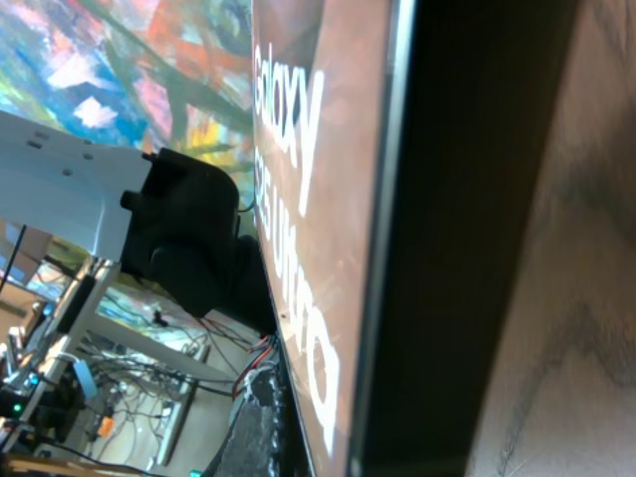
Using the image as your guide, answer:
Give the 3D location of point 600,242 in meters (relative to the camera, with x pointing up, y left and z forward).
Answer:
(-0.002, -0.135, 0.219)

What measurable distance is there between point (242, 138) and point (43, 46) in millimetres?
517

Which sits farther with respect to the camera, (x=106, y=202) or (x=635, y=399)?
(x=106, y=202)

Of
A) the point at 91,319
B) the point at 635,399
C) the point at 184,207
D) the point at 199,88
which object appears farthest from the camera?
the point at 91,319

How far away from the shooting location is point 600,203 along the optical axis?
0.754 feet

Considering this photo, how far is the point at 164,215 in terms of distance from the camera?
26.7 cm

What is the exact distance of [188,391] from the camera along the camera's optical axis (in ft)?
8.060

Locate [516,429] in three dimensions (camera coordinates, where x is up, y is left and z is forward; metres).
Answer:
(-0.086, -0.089, 0.204)

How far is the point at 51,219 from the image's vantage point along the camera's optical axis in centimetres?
24.8

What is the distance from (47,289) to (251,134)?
7.339 ft

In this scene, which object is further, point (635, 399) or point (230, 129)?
point (230, 129)

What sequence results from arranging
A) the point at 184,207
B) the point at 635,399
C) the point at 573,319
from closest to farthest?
the point at 635,399
the point at 573,319
the point at 184,207

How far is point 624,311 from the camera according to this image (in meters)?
0.196

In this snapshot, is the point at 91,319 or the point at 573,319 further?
the point at 91,319

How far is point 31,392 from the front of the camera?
3.747 ft

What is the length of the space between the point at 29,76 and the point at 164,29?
0.492 m

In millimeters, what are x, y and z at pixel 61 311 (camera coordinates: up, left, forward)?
(-229, 808, 1317)

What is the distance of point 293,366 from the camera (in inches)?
3.29

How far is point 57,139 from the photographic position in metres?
0.259

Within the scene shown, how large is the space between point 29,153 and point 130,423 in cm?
308.8

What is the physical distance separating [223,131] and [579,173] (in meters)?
0.938

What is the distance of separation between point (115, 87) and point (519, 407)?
111.8cm

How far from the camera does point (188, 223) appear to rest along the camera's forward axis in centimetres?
27.7
